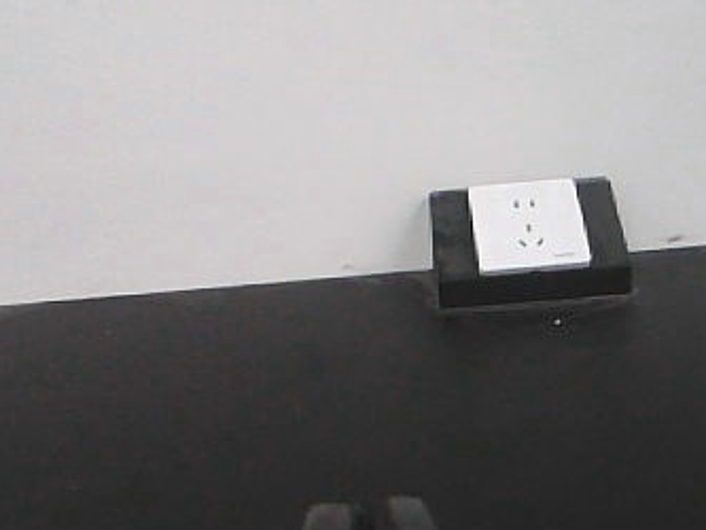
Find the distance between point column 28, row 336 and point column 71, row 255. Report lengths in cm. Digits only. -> 8.5
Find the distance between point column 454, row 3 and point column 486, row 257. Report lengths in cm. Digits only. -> 19.3
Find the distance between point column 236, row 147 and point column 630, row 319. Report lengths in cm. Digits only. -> 33.2
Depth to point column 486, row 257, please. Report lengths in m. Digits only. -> 0.791
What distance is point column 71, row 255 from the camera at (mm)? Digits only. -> 871
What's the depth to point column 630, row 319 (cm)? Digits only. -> 74.5
